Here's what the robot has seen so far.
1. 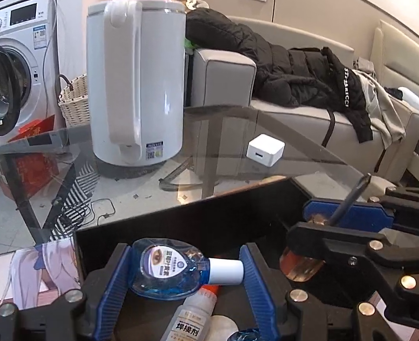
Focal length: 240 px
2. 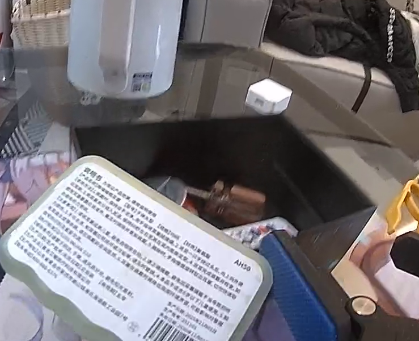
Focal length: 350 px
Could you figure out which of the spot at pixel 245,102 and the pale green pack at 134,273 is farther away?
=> the spot at pixel 245,102
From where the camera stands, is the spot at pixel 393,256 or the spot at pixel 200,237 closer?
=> the spot at pixel 200,237
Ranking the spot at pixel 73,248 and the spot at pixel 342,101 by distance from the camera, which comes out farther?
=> the spot at pixel 342,101
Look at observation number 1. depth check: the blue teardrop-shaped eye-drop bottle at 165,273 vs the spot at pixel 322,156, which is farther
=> the spot at pixel 322,156
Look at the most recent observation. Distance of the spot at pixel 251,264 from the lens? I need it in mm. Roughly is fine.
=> 107 mm
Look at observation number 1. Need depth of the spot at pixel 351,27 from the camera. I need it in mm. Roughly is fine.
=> 1356 mm
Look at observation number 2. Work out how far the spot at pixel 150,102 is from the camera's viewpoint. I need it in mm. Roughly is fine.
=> 411 mm
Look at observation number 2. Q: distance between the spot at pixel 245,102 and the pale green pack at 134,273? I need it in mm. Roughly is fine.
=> 392 mm
